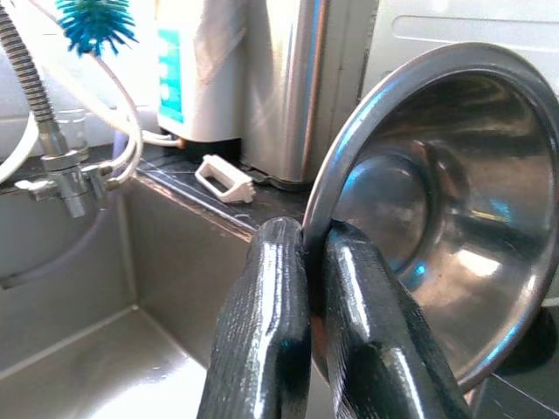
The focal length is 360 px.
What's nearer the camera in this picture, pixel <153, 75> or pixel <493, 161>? pixel <493, 161>
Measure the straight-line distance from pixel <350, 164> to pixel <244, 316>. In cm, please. approx. 4.7cm
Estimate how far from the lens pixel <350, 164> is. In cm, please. approx. 8.9cm
